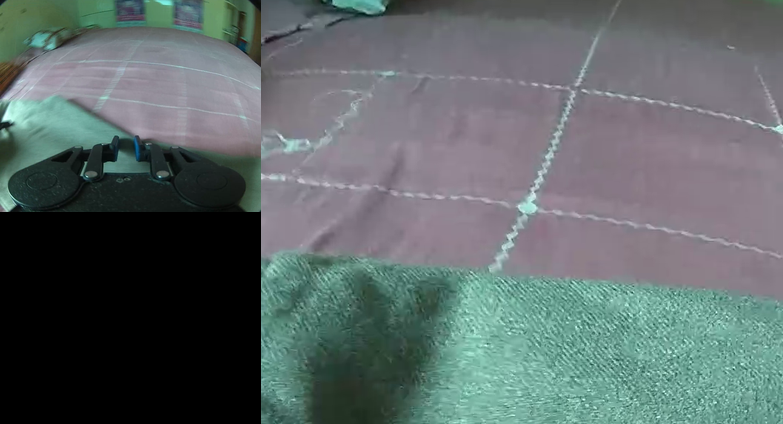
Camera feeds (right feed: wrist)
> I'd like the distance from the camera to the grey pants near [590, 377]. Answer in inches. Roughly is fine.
Estimated at 6 in.
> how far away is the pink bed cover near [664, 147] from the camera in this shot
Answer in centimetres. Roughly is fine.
It's roughly 34 cm from the lens.
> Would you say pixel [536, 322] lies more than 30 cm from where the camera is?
No
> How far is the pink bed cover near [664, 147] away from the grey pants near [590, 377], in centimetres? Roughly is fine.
Estimated: 21 cm.
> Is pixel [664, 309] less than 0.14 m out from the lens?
No
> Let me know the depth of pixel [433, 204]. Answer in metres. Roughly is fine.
0.27 m, roughly.
